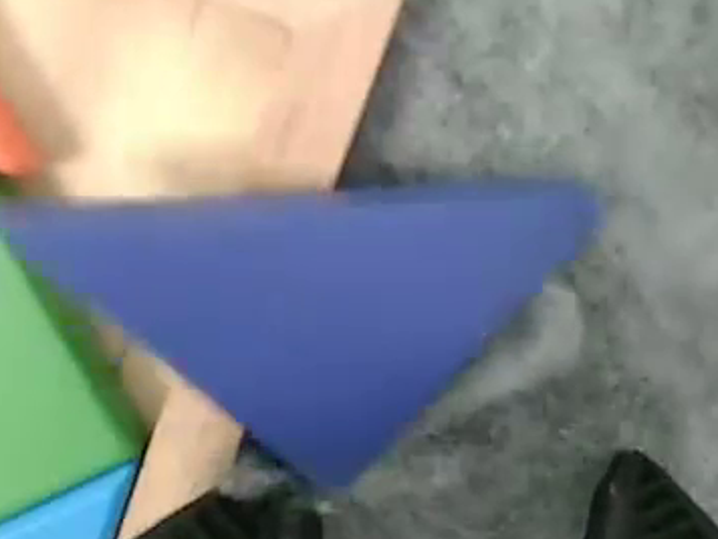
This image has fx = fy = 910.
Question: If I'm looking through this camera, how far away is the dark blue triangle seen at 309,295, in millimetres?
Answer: 99mm.

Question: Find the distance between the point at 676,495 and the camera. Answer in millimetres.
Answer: 112mm.

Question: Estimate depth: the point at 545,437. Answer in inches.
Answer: 5in.

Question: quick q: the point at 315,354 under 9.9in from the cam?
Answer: Yes.

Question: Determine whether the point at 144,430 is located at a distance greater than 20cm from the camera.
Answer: No.

